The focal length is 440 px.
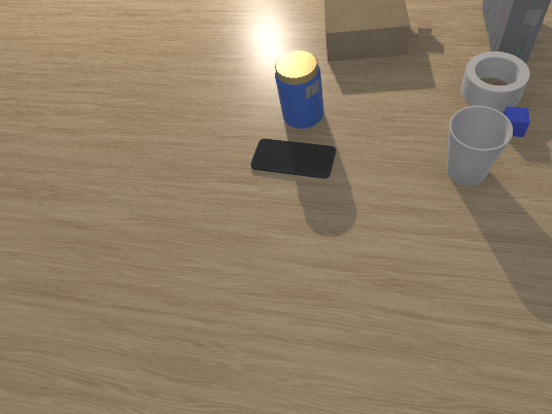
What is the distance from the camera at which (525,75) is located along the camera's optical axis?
0.742 meters

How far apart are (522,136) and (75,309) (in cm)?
77.6

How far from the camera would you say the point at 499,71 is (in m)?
0.798

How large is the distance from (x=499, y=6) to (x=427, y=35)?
141mm

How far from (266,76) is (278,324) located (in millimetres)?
523

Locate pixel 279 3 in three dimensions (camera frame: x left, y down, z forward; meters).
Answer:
(-0.010, -0.488, 1.048)

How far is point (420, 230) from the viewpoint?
668mm

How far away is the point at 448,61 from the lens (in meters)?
0.857

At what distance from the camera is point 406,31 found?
839mm

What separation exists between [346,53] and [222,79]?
26.2cm

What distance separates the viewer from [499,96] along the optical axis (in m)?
0.738

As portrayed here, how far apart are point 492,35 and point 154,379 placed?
0.855 m

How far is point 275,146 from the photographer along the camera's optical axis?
0.794 metres

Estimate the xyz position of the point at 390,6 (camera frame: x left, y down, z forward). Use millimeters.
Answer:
(-233, -404, 870)

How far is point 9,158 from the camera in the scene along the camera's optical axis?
894mm

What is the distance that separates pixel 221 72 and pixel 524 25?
587 millimetres

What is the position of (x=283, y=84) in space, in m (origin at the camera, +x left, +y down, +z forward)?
(-0.014, -0.206, 0.738)

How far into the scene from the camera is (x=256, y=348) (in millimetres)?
611
